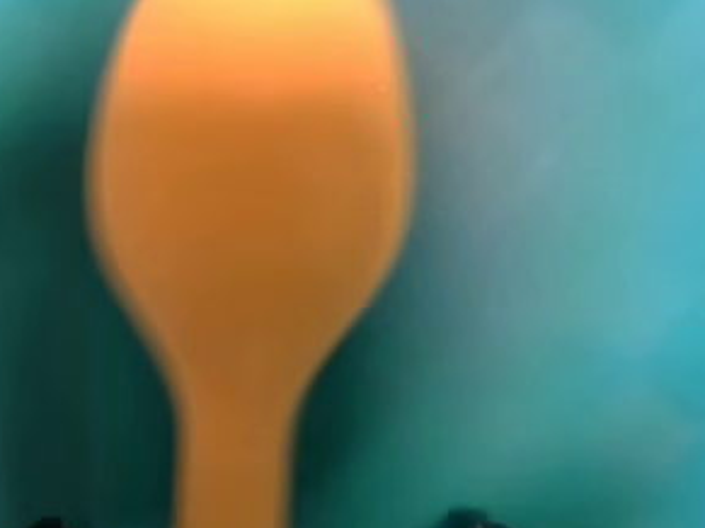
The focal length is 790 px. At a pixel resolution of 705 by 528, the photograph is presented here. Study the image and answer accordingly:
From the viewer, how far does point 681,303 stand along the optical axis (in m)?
0.098

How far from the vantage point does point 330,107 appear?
0.079 metres

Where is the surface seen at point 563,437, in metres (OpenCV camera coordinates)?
(0.025, 0.021, 0.099)

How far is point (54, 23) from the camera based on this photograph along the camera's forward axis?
87 millimetres

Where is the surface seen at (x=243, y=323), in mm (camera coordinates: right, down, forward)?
(-11, 6, 80)

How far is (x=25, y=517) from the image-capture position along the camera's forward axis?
3.69 inches

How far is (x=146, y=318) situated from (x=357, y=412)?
1.18 inches

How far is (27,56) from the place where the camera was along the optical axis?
88mm

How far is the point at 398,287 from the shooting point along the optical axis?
0.095 meters

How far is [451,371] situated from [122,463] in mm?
42

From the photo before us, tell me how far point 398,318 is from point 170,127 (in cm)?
3.6

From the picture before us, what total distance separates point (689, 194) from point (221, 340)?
0.057 meters

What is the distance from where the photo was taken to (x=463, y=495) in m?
0.098

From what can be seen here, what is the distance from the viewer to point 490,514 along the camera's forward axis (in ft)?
0.324

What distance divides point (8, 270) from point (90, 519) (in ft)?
0.107

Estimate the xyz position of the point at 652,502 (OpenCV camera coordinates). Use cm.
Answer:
(3.7, 2.9, 10.1)

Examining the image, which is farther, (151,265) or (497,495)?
(497,495)

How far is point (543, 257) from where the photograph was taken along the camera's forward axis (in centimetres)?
9.6
